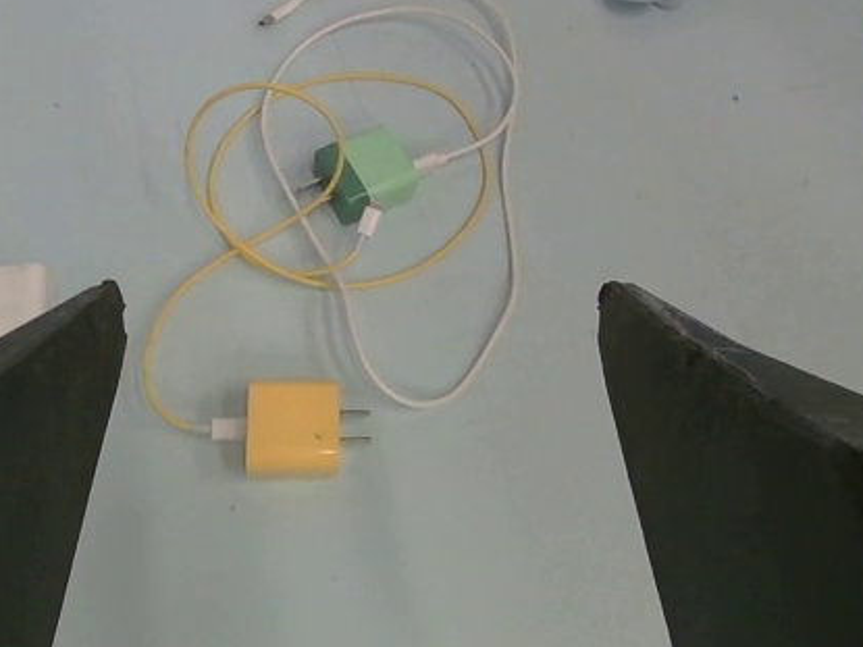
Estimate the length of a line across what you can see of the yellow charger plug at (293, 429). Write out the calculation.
Real span ≈ 6.1 cm
Endpoints: (211, 429), (342, 429)
Span in the image = 342 - 211 = 131 px
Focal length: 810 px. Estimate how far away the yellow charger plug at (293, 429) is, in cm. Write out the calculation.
Depth = focal length · real span / span in the image = 810 · 6.1 / 131 = 37.7 cm
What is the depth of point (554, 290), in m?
0.439
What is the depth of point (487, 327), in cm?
42.4
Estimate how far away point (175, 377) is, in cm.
39.7
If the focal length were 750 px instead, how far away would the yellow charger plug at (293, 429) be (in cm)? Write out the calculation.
Depth = focal length · real span / span in the image = 750 · 6.1 / 131 = 34.9 cm
